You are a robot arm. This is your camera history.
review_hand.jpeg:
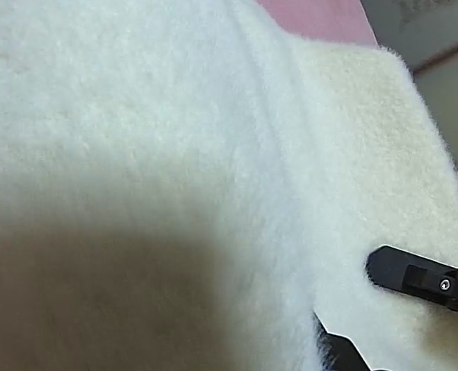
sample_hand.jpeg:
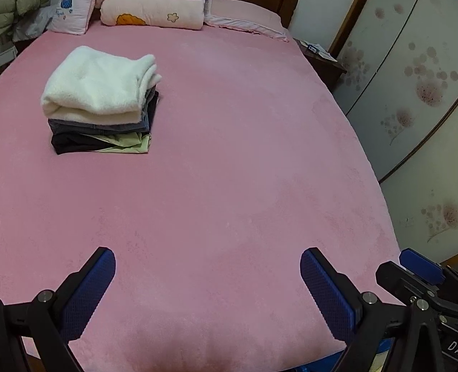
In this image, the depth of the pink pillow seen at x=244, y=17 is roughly 1.225 meters.
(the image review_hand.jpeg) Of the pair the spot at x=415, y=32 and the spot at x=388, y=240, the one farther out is the spot at x=415, y=32.
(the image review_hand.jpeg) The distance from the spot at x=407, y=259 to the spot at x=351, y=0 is 0.774 meters.
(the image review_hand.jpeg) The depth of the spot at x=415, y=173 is 0.244 meters.
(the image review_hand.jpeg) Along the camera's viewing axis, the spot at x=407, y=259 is 0.211 meters out.
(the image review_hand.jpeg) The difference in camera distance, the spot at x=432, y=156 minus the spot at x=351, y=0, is -0.581 meters.
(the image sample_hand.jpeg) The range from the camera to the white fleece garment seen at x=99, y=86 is 0.437 meters.
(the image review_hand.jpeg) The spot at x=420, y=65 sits 1.371 meters from the camera.
